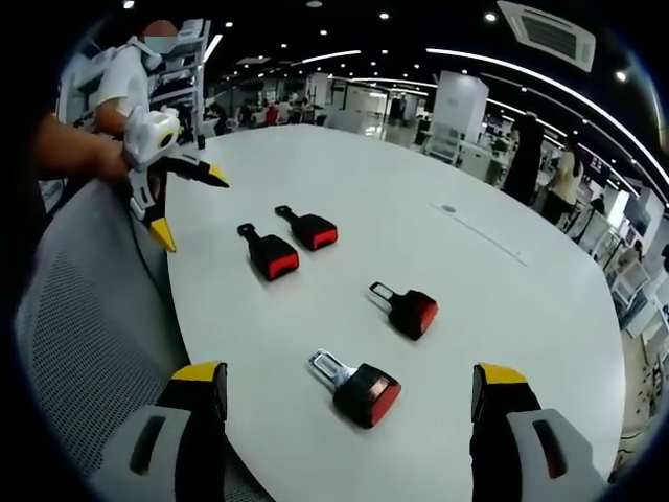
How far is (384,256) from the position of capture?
0.362 m

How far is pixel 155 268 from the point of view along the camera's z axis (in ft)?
0.922

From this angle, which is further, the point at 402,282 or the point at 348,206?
the point at 348,206

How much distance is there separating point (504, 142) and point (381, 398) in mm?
3718

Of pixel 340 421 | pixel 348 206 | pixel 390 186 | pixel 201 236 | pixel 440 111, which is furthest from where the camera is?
pixel 440 111

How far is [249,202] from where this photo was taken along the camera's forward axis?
0.468 m

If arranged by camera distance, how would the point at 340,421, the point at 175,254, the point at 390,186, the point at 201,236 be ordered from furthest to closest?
the point at 390,186, the point at 201,236, the point at 175,254, the point at 340,421

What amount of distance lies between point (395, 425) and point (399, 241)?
309 millimetres

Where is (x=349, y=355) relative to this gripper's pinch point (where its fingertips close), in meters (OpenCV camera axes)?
(0.005, 0.045, 0.104)

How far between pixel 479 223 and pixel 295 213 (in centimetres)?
47.5

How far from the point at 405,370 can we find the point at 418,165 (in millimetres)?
872

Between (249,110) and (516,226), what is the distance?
6496mm

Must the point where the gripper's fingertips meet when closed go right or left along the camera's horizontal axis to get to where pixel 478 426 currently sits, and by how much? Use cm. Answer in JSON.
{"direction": "right", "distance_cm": 5.4}

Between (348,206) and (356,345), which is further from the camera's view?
(348,206)

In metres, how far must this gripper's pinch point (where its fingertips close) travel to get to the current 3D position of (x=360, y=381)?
0.070

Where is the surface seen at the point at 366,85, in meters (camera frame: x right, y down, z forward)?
(0.750, -5.191, 5.139)

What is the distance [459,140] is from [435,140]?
0.400 m

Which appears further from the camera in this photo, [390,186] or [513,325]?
[390,186]

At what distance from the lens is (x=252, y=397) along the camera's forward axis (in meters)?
0.178

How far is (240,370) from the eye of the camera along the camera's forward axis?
0.649ft

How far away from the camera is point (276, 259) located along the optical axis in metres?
0.283

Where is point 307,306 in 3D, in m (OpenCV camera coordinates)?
(-0.042, 0.061, 0.274)

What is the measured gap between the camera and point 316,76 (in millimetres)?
5048

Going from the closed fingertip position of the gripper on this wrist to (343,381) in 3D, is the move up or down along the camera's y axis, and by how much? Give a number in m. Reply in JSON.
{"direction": "down", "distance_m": 0.055}

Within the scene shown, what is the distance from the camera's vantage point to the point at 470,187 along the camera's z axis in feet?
2.459

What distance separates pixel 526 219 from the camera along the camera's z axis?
634 mm

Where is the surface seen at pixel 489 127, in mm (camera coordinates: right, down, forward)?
(4042, -3582, 4246)
